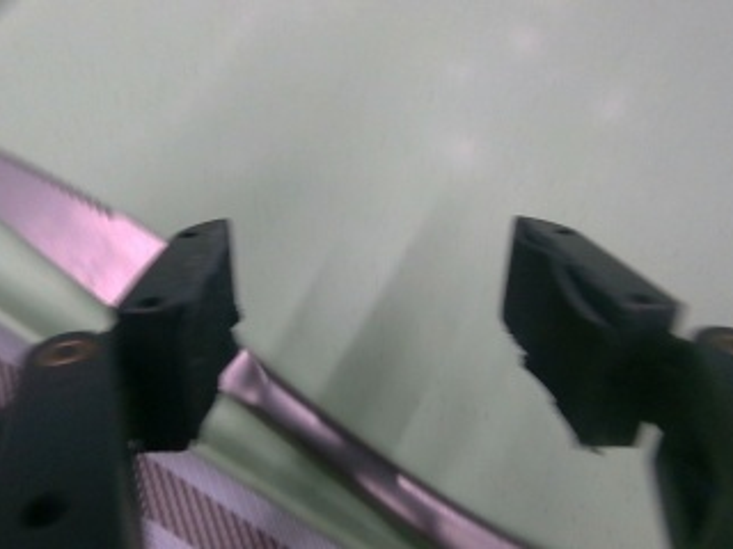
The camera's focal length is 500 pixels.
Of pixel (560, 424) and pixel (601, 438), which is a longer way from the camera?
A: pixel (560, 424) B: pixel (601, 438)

A

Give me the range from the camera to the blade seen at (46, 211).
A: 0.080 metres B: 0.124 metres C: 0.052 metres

B

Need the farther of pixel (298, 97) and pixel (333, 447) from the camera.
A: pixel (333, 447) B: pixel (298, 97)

B

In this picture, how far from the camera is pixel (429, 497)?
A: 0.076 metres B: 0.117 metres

B

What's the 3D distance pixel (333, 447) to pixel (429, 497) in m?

0.025 metres

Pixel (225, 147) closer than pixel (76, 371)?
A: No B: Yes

A

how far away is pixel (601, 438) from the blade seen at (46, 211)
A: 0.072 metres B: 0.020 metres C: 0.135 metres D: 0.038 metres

C

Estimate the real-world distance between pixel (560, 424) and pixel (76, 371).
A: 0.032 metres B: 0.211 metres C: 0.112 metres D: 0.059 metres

C

